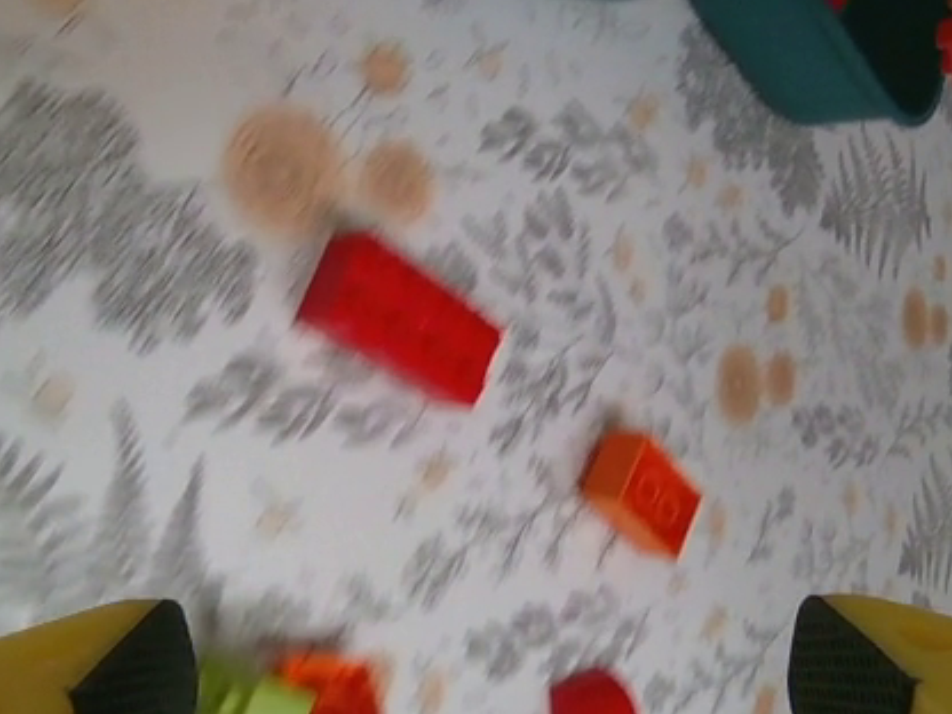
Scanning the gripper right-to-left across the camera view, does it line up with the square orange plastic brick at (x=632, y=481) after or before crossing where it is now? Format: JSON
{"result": "before"}
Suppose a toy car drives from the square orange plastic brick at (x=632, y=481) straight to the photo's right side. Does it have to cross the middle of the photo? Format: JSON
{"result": "no"}
